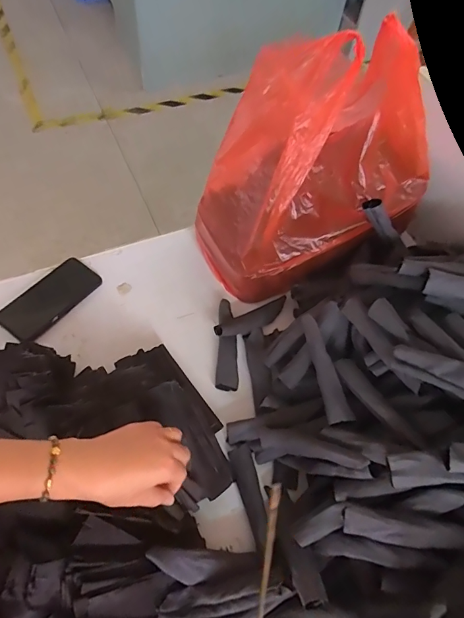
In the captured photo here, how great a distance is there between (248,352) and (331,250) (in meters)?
0.215

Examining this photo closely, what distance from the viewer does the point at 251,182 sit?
61.1cm

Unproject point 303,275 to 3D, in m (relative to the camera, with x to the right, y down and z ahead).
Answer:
(0.121, -0.057, 0.688)

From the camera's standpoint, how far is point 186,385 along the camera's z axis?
1.953 ft

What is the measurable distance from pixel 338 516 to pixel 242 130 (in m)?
0.520

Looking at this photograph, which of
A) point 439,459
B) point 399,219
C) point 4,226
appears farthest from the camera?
point 4,226

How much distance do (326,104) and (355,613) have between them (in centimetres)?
59.5

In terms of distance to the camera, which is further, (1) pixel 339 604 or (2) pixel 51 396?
(2) pixel 51 396

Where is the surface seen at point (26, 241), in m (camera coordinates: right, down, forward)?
(-1.039, -0.341, 2.055)

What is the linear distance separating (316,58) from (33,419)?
576 millimetres

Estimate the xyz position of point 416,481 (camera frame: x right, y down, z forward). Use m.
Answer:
(0.196, 0.182, 0.431)

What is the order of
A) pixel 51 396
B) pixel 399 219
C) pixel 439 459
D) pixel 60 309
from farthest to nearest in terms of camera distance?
pixel 399 219 > pixel 60 309 > pixel 51 396 > pixel 439 459

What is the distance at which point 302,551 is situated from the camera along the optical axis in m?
0.489

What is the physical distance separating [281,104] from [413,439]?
0.461 metres

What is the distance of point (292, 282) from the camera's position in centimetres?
69.2

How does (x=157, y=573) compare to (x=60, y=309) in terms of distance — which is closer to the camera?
(x=157, y=573)

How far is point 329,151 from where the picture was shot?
65.6 centimetres

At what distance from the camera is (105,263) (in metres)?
0.738

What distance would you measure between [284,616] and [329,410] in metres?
0.234

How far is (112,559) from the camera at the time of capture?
0.464 metres

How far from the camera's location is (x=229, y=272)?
2.186ft

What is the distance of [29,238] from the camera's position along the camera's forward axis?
2.067m

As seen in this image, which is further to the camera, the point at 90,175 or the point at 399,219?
the point at 90,175
